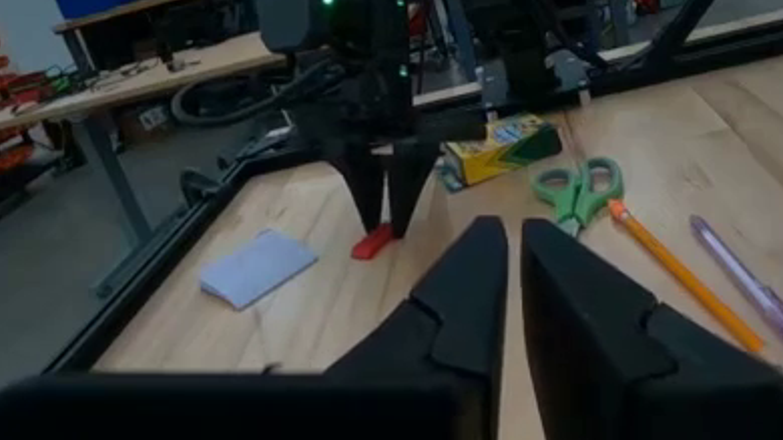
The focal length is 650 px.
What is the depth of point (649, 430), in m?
0.056
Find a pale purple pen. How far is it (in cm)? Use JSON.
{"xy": [763, 298], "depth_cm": 35.9}
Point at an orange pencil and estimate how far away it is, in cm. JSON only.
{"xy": [683, 274], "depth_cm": 39.8}
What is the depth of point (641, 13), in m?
3.663
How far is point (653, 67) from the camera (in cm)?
73.7
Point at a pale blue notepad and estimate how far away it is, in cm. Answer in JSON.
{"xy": [237, 278], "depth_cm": 56.6}
